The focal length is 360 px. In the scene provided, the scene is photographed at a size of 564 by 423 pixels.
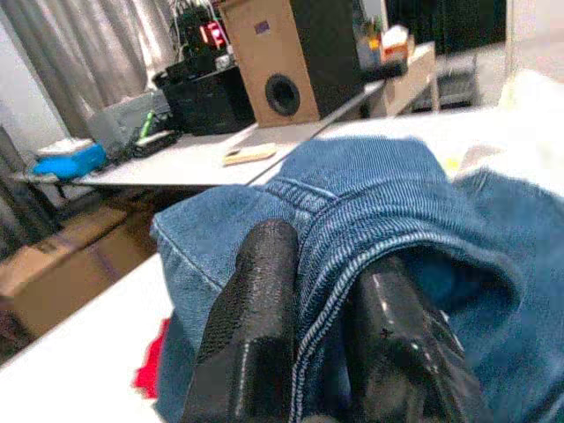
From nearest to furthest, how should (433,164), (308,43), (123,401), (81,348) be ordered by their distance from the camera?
1. (433,164)
2. (123,401)
3. (81,348)
4. (308,43)

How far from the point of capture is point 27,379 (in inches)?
14.97

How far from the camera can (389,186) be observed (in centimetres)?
8.8

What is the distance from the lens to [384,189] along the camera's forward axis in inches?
3.41

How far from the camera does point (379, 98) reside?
1.11 m

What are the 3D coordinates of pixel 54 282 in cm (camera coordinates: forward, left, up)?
(101.9, 65.7, -20.3)

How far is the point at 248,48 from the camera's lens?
36.06 inches

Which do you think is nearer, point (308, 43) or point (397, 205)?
point (397, 205)

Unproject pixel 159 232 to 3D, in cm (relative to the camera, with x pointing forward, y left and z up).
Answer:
(15.2, 5.3, -0.9)

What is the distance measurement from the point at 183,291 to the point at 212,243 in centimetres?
1.9

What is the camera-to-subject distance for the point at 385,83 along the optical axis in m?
1.10

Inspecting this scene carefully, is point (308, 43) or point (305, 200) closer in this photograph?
point (305, 200)

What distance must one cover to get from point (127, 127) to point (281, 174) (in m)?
1.27

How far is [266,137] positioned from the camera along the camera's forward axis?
0.94m

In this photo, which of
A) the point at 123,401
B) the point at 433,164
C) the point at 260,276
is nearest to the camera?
the point at 260,276

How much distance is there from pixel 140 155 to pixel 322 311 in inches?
46.90

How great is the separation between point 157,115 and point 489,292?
135.7 centimetres

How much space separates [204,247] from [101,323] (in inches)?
14.84

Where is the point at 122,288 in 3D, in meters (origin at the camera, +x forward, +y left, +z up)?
(0.487, 0.220, -0.105)

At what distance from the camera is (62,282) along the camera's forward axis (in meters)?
1.03

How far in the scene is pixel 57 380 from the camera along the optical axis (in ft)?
1.19

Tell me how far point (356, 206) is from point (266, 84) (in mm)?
920

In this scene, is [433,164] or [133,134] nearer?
[433,164]
